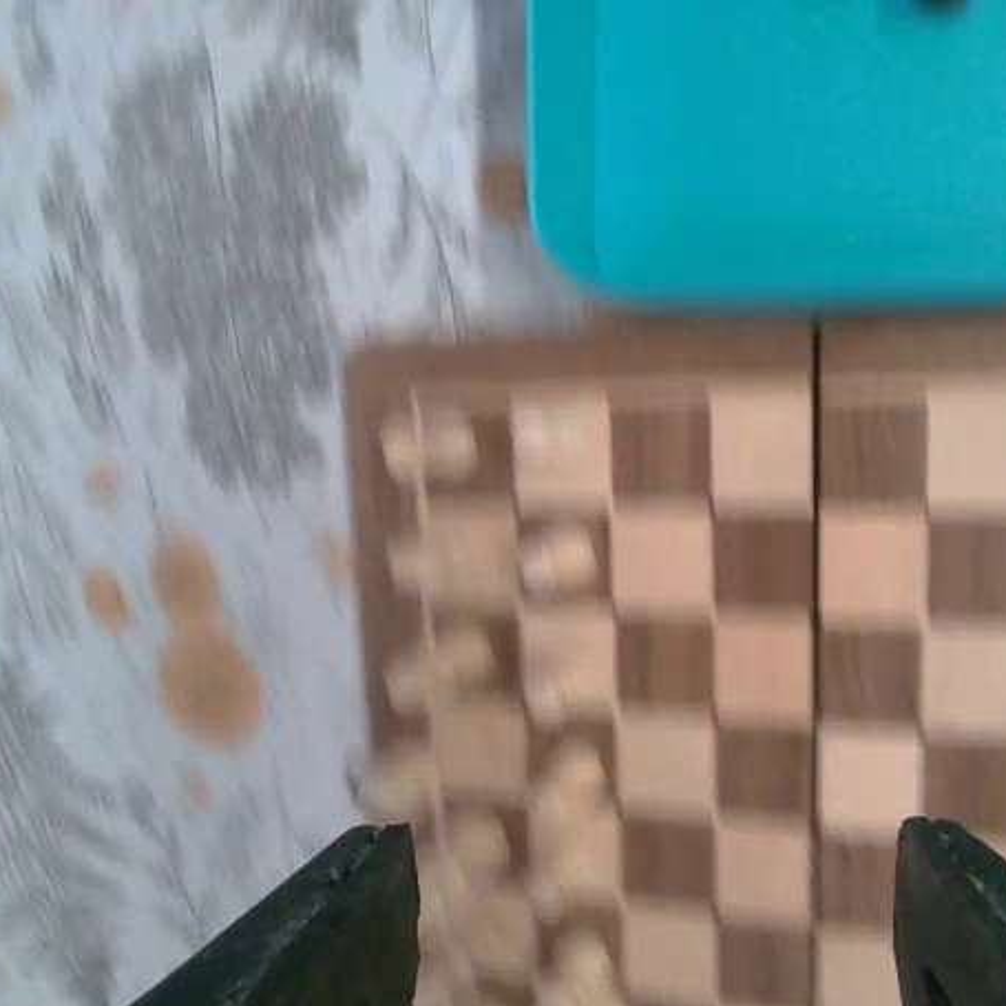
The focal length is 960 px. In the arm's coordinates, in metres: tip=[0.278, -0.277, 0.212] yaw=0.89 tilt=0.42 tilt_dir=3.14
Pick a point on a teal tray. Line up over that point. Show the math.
Teal tray: pixel (803, 153)
Spot straight below the gripper: (828, 581)
Error right in the picture: about -0.010 m
Error up in the picture: about 0.121 m
Picture right, in the arm's axes = (cos(yaw), sin(yaw)) = (cos(0.89), sin(0.89)) = (0.629, 0.777)
Picture up, in the arm's axes = (-sin(yaw), cos(yaw)) = (-0.777, 0.629)
Move = error right * picture right + error up * picture up = -0.010 * (0.629, 0.777) + 0.121 * (-0.777, 0.629) = (-0.100, 0.068) m
Goal = tip + move = (0.278, -0.277) + (-0.100, 0.068) = (0.178, -0.209) m
Length of the move = sqrt((-0.100)^2 + 0.068^2) = 0.121 m
Lined up before the move (within 0.02 m)? 0.121 >= 0.02, so no
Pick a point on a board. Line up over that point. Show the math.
Board: pixel (750, 635)
Spot straight below the gripper: (828, 581)
Error right in the picture: about -0.022 m
Error up in the picture: about -0.017 m
Picture right, in the arm's axes = (cos(yaw), sin(yaw)) = (cos(0.89), sin(0.89)) = (0.629, 0.777)
Picture up, in the arm's axes = (-sin(yaw), cos(yaw)) = (-0.777, 0.629)
Move = error right * picture right + error up * picture up = -0.022 * (0.629, 0.777) + (-0.017) * (-0.777, 0.629) = (-0.001, -0.028) m
Goal = tip + move = (0.278, -0.277) + (-0.001, -0.028) = (0.277, -0.305) m
Length of the move = sqrt((-0.001)^2 + (-0.028)^2) = 0.028 m
Lined up before the move (within 0.02 m)? 0.028 >= 0.02, so no
